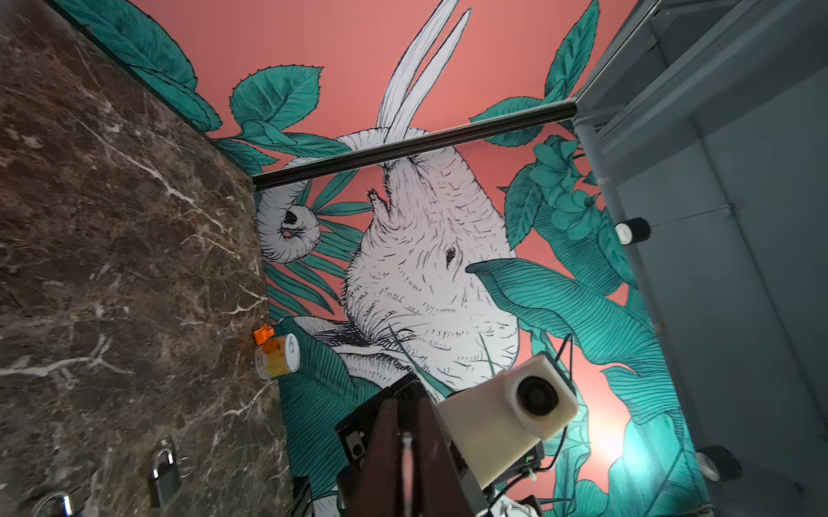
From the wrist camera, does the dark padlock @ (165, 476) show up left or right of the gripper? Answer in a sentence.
Relative to the end effector, the dark padlock @ (165, 476) falls on the left.

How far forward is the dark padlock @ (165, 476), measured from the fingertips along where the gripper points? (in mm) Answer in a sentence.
The dark padlock @ (165, 476) lies ahead of the gripper tips, along the gripper axis, by 130 mm.

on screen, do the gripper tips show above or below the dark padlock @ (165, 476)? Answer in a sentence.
In the 2D image, the gripper tips are above the dark padlock @ (165, 476).

